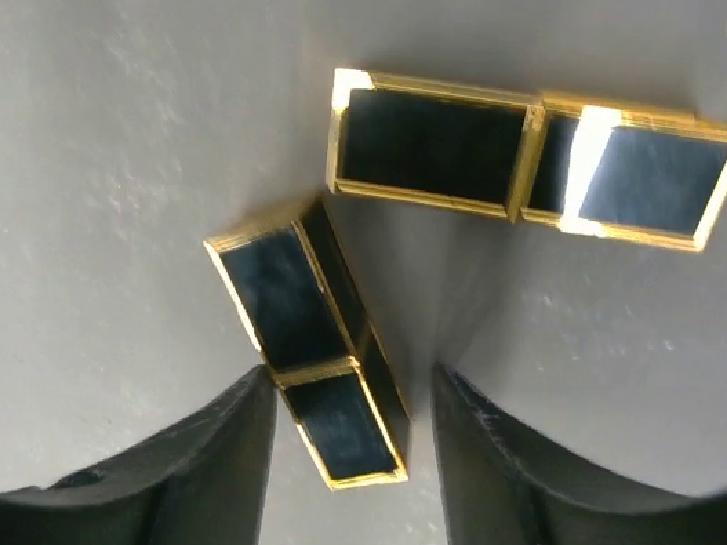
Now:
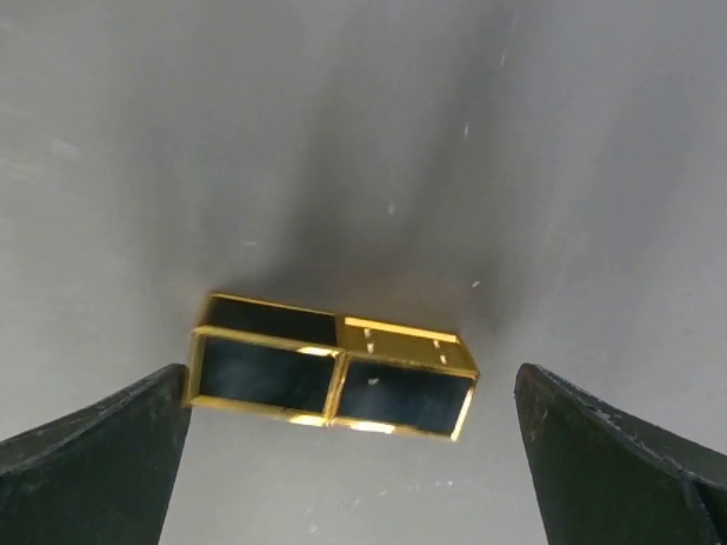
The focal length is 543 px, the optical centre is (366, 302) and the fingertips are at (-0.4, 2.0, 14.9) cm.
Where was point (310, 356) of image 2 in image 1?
[494, 111]
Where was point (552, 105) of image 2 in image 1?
out of view
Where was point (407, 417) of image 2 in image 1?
[630, 212]
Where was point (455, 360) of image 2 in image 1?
[702, 122]
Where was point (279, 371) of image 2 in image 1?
[448, 139]
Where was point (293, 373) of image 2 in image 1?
[467, 140]
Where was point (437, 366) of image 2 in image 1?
[681, 124]
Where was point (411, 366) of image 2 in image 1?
[641, 124]
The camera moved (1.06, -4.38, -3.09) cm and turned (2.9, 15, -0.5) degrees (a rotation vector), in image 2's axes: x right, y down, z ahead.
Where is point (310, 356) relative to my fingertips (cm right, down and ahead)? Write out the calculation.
Same point in image 1: (494, 111)
Lens distortion: small
With the camera's turn undone = (494, 111) rotated by (-2.9, -15, 0.5) degrees = (350, 147)
Parallax in y = 147 - 356 = -209 px
Pixels from centre = 147 - 302 = -155 px
Depth = (focal length * move down - pixels from centre * move ahead) / parallax = (543 * (-4.38) - (-155) * (-3.09)) / (-209) = (-2378.34 - 478.95) / (-209) = -2857.29 / (-209) = 13.7 cm
Right of the camera = (x - centre x) * depth / focal length = (310 - 366) * 13.7 / 543 = -1.4 cm
Down from the camera = (y - centre y) * depth / focal length = (356 - 302) * 13.7 / 543 = 1.4 cm
Offset = (right, down, depth) - fingertips = (-1.4, 1.4, 13.7) - (-0.4, 2.0, 14.9) = (-1.0, -0.6, -1.2) cm
If I closed now, would that point be between the fingertips? maybe
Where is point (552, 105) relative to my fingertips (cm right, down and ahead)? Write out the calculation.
Same point in image 1: out of view, so can't triangulate
Depth by eye: about 13.8 cm
Right of the camera = (x - centre x) * depth / focal length = (552 - 366) * 13.8 / 543 = 4.7 cm
Down from the camera = (y - centre y) * depth / focal length = (105 - 302) * 13.8 / 543 = -5.0 cm
Offset = (right, down, depth) - fingertips = (4.7, -5.0, 13.8) - (-0.4, 2.0, 14.9) = (5.1, -7.0, -1.1) cm
If I closed now, would that point be between the fingertips? no
